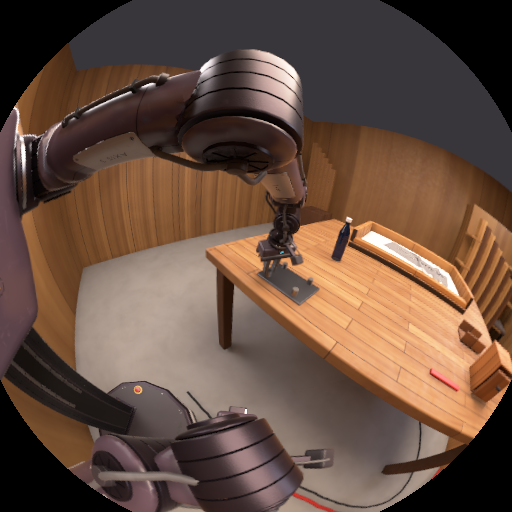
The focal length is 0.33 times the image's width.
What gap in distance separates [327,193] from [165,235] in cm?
295.7

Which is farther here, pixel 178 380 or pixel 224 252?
pixel 178 380

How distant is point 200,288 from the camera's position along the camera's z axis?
5.327 feet

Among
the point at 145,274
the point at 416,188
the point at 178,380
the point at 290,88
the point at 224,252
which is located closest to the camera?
the point at 290,88

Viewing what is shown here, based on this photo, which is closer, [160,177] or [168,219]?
[160,177]

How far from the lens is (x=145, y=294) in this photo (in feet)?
4.598

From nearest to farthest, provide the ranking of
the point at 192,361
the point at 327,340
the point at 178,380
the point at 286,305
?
the point at 327,340, the point at 286,305, the point at 178,380, the point at 192,361

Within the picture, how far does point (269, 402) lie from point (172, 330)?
87.8 centimetres

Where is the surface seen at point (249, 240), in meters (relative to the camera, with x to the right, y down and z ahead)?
(-0.033, -0.079, 0.867)

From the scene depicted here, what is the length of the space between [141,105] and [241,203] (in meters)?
2.993

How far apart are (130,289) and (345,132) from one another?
180.16 inches

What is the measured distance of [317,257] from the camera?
2.614 feet

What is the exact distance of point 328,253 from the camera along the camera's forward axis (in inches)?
33.65

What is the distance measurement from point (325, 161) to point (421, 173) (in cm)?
197.3

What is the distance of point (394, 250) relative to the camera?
938mm

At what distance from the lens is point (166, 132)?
0.284 ft

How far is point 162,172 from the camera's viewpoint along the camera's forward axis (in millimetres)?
1802

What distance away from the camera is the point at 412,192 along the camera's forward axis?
2.084 meters

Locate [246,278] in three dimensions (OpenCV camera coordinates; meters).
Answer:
(-0.033, 0.078, 0.589)

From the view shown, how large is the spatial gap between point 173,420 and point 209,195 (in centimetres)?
262.3

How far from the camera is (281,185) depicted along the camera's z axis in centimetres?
23.6

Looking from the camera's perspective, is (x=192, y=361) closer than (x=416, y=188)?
Yes

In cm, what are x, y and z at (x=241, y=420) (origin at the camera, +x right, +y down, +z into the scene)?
(-0.8, 9.3, 6.5)
